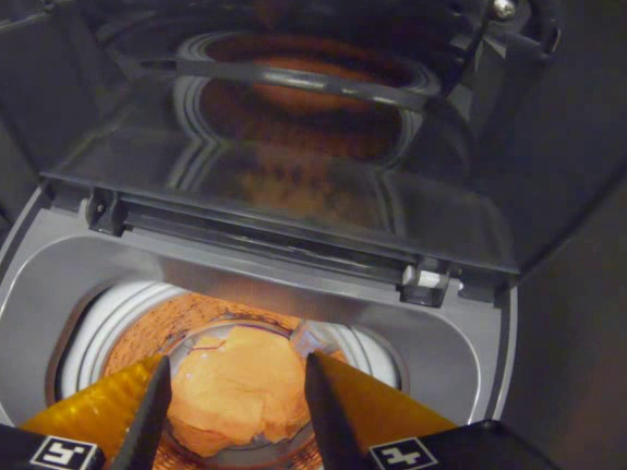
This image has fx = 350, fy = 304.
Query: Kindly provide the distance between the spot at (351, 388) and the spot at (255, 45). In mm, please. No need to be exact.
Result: 155mm
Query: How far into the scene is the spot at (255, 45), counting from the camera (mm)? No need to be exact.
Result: 115mm
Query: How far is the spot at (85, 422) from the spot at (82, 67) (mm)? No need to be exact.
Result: 174mm
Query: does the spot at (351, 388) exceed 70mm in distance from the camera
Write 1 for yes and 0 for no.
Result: 1
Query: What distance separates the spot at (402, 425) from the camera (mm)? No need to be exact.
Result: 94mm
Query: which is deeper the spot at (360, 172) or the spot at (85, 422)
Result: the spot at (360, 172)
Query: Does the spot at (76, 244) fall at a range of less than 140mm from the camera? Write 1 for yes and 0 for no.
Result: 0
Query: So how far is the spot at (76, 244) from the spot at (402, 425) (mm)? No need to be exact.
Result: 237mm
